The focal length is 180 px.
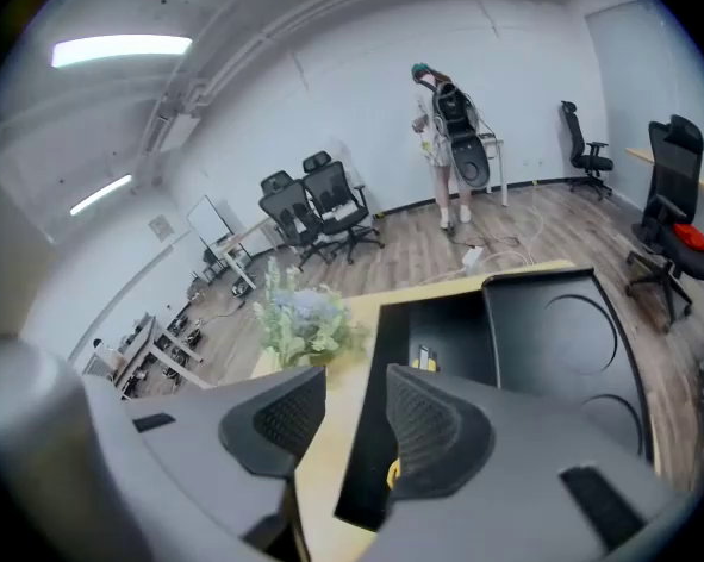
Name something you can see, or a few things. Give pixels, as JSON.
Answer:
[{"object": "black box", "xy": [448, 323]}, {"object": "standing person", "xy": [440, 126]}]

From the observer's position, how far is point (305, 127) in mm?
1832

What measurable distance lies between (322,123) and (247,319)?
8.126 feet

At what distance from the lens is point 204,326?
2.18 meters

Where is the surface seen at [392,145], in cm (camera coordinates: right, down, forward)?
(47.1, -159.0, 180.2)

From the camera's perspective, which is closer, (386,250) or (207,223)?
(386,250)

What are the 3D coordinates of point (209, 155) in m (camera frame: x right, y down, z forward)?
(-2.446, -2.127, 2.233)

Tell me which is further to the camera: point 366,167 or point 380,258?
point 366,167

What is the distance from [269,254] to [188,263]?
2239 mm

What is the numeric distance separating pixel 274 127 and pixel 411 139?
1777 mm

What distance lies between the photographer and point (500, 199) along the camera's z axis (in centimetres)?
164.1

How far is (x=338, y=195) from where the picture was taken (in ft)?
5.92

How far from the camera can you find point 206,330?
6.739 ft

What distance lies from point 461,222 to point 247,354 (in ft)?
7.80

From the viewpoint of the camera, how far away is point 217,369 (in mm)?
1398

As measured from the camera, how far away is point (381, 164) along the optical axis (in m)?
1.99

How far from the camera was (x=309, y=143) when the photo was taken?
196.1 centimetres
